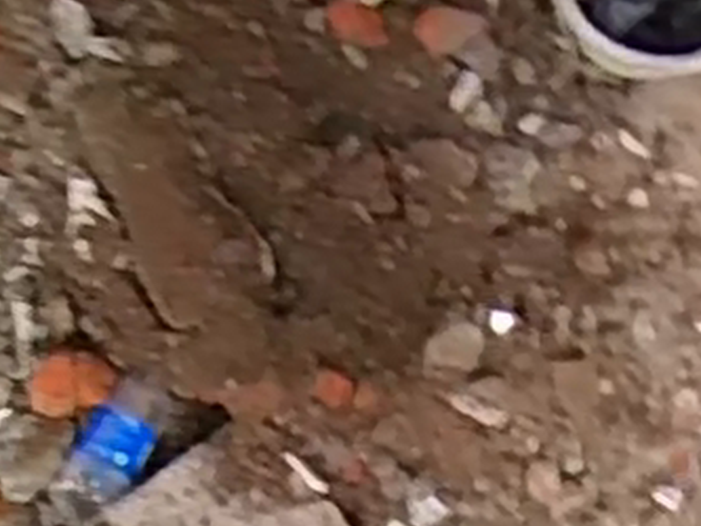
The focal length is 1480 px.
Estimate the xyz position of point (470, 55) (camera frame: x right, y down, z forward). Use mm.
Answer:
(130, -226, 1656)

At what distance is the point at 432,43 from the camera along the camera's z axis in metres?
1.631

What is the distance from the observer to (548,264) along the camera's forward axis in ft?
5.215

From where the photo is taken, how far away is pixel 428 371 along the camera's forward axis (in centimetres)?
144.2

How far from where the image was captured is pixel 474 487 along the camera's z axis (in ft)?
4.710

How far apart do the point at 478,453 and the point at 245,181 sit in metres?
0.351

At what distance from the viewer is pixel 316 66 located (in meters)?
1.550

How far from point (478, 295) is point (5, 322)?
481 mm

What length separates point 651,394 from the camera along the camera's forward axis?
1.559m

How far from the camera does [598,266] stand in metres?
1.614

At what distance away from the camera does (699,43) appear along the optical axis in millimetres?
1710

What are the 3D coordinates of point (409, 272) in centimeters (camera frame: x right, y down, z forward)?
(5.8, 1.0, 148.1)

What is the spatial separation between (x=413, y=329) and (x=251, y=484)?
224 mm

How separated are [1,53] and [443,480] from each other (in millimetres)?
647

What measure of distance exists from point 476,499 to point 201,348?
306 mm

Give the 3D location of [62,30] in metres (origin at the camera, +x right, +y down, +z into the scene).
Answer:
(-0.307, -0.246, 1.568)

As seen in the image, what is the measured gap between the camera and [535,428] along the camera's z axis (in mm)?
1486
